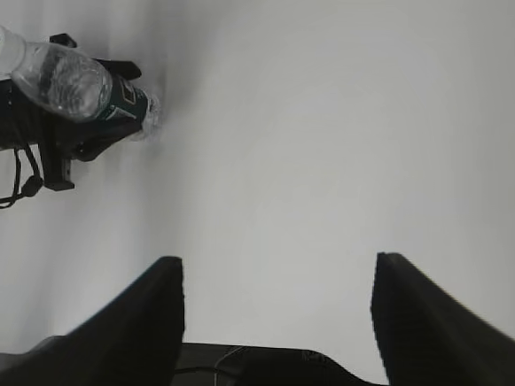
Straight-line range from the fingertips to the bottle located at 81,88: 314 millimeters.
